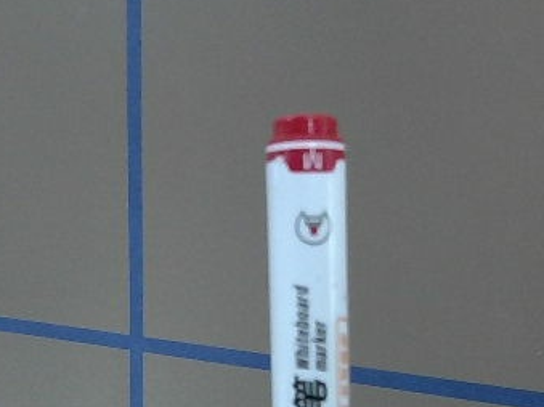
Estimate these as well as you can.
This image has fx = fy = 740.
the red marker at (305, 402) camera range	13.3cm.
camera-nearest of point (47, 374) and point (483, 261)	Point (483, 261).
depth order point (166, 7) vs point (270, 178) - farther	Point (166, 7).
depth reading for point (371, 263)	41.0cm.
